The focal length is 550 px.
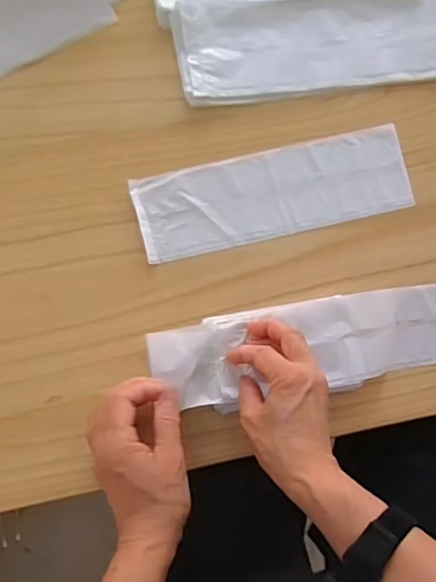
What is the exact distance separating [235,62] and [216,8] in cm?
4.9

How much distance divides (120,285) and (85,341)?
2.16 inches

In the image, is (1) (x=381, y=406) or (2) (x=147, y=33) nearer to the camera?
(1) (x=381, y=406)

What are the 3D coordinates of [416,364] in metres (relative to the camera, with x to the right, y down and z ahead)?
(0.182, 0.067, 0.479)

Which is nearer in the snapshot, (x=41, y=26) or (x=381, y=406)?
(x=381, y=406)

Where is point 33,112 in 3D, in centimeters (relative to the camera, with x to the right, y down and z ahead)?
(-15.2, -14.9, 51.7)

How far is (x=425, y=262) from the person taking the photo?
1.624ft

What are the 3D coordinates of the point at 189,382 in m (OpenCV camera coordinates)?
(-0.022, 0.079, 0.473)

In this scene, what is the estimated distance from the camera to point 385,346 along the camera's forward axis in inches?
18.59

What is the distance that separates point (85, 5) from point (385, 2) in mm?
267

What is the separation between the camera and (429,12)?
517 mm

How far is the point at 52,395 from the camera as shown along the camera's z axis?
483 mm

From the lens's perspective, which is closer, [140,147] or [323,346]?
[323,346]

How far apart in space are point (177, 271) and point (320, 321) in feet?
0.435

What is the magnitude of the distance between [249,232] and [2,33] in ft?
0.851

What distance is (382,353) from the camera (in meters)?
0.471

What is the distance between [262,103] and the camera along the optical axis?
512 mm

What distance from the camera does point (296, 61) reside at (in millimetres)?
514

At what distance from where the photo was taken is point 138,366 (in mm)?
484

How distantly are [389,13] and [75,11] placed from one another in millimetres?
278

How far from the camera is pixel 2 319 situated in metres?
0.481
